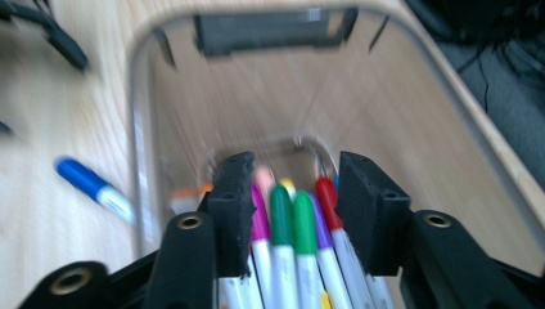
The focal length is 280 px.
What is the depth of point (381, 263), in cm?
7.7
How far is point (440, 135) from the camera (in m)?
0.159
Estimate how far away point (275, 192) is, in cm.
21.4
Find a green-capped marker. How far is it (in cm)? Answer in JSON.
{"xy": [280, 202], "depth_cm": 20.9}
